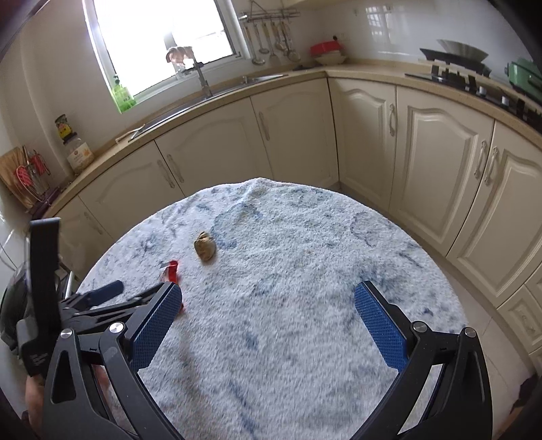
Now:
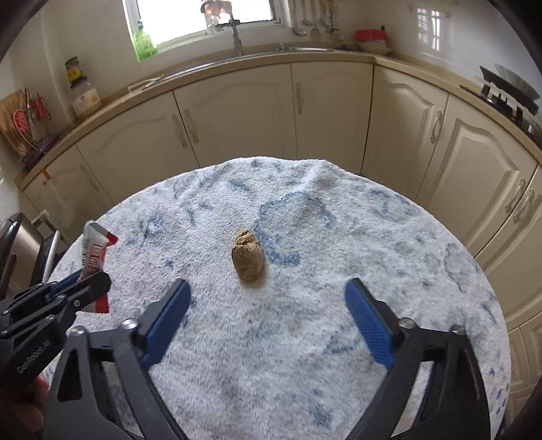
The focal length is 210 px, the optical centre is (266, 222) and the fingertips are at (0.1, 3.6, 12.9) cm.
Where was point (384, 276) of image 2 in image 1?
[293, 244]
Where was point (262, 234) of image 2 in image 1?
[215, 234]
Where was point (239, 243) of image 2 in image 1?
[198, 238]
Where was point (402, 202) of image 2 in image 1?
[316, 192]
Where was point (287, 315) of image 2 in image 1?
[228, 276]
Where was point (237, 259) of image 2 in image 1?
[197, 248]
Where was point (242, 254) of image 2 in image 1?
[199, 244]
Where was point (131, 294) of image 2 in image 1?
[138, 286]
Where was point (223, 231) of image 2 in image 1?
[192, 236]
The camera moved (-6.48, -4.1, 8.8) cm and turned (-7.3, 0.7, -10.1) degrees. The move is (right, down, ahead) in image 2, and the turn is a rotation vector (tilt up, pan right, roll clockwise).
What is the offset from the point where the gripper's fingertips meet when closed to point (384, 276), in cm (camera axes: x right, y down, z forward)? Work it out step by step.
Match in image 1: (293, 244)
Lens distortion: too large to triangulate
Depth ≈ 13.6 cm
Right of the camera ≈ 8.9 cm
Down from the camera ≈ 4.1 cm
Offset = (right, down, depth) - fingertips = (8.9, 4.1, 13.6) - (0.1, 3.6, 12.9) = (8.8, 0.5, 0.7) cm
Between the fingers? no
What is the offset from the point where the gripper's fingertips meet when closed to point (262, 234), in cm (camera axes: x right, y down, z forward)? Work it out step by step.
Match in image 1: (215, 234)
Lens distortion: small
Without the rotation = (215, 234) rotated by (7.3, -0.7, 10.1) degrees = (213, 198)
Shift in x = 213 - 262 = -49 px
Pixels from centre = 213 - 266 = -53 px
Depth = (focal length × move right - pixels from centre × move ahead) / shift = (210 × (-6.48) - (-53) × 8.8) / (-49) = (-1360.8 - (-466.4)) / (-49) = -894.4 / (-49) = 18.3 cm
Right of the camera = (x - centre x) × depth / focal length = (262 - 266) × 18.3 / 210 = -0.3 cm
Down from the camera = (y - centre y) × depth / focal length = (234 - 222) × 18.3 / 210 = 1.0 cm
Offset = (right, down, depth) - fingertips = (-0.3, 1.0, 18.3) - (0.1, 3.6, 12.9) = (-0.4, -2.6, 5.4) cm
Between the fingers? no
